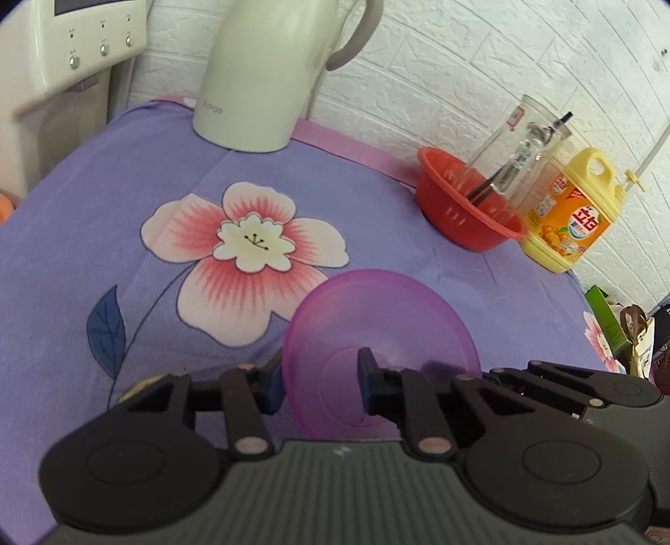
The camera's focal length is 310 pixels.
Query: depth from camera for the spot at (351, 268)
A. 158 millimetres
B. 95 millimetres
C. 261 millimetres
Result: C
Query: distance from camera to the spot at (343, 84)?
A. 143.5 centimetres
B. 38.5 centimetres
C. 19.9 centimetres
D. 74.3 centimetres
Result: B
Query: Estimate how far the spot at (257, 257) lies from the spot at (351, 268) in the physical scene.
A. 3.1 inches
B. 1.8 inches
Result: A
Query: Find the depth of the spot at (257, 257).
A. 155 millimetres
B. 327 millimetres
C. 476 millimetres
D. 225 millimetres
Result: D
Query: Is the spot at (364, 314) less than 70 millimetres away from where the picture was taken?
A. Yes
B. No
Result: B
